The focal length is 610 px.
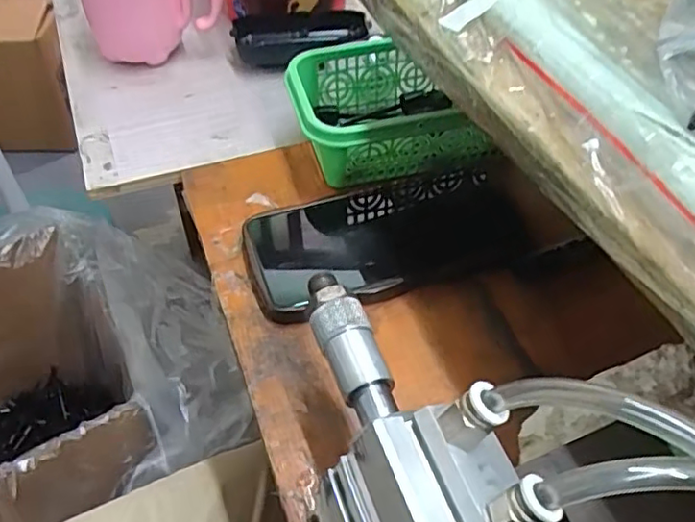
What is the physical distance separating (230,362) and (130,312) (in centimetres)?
11.1

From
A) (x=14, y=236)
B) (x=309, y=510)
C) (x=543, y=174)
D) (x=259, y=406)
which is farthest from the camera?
(x=14, y=236)

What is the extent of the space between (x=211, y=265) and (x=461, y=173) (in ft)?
0.58

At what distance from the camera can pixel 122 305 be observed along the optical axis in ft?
1.93

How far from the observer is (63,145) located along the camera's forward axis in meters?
1.42

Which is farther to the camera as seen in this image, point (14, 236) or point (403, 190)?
point (14, 236)

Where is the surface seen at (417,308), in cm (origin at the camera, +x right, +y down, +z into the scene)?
(3.8, 2.6, 34.6)

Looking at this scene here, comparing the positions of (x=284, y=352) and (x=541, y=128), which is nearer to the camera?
(x=541, y=128)

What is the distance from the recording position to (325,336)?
251mm

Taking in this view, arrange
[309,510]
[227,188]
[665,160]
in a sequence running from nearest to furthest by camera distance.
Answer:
[665,160]
[309,510]
[227,188]

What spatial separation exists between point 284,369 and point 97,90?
0.998ft

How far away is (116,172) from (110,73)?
0.403 ft

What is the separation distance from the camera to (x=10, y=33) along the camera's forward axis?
1.44 metres

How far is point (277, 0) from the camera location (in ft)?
1.64

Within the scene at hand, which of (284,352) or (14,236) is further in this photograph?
(14,236)

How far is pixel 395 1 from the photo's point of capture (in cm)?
30.7

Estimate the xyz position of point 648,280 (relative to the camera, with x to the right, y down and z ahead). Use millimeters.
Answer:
(92, 6, 196)

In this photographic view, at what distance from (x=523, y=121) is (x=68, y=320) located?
27.72 inches

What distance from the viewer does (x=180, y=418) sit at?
55.3cm

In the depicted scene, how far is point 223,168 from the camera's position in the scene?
0.42 meters

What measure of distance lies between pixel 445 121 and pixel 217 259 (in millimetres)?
162

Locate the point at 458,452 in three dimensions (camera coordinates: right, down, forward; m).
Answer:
(0.035, 0.061, 0.197)

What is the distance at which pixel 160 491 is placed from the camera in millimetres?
447
